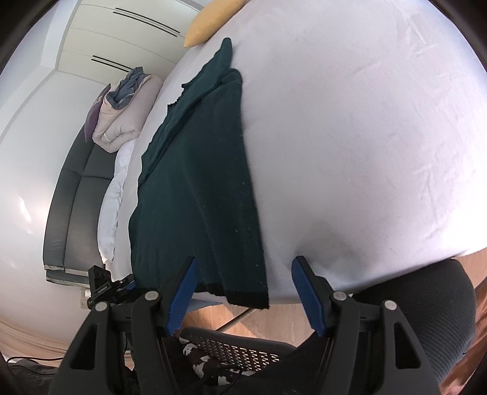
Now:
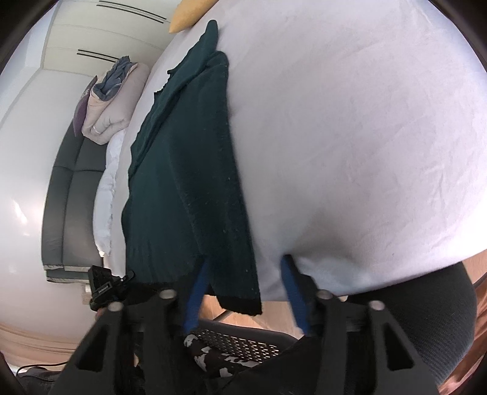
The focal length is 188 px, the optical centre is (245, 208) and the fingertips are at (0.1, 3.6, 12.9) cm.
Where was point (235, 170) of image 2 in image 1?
[248, 176]
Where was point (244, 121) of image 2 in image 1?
[257, 133]
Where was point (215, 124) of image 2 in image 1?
[232, 136]
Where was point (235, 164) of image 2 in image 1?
[249, 171]
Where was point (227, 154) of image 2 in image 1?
[242, 162]
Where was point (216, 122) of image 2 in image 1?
[233, 134]
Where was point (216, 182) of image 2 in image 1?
[231, 187]
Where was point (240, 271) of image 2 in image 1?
[250, 266]
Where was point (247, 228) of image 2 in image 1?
[259, 227]
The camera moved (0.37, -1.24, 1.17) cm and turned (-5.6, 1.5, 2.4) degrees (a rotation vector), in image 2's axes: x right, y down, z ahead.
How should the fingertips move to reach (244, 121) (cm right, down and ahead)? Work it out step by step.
In image 1: (257, 133)
Lens distortion: too large to triangulate
Depth ≈ 14.9 cm
Right of the camera ≈ 0.0 cm
Down from the camera ≈ -7.5 cm
Offset = (right, down, depth) − fingertips = (0.0, -7.5, 14.9) − (0.1, 3.6, 12.9) = (-0.1, -11.1, 2.0) cm
Would closing now pinch that exact spot? no
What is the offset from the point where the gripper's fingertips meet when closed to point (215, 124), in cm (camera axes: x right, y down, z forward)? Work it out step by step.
In image 1: (232, 136)
Lens distortion: small
Without the rotation = (232, 136) rotated by (5.6, -1.5, -2.4) degrees = (223, 115)
Parallax in y = 115 − 124 = -9 px, too small to triangulate
Depth ≈ 17.7 cm
Right of the camera ≈ -3.0 cm
Down from the camera ≈ -8.6 cm
Offset = (right, down, depth) − fingertips = (-3.0, -8.6, 17.7) − (0.1, 3.6, 12.9) = (-3.1, -12.2, 4.8) cm
Would closing now pinch that exact spot? no
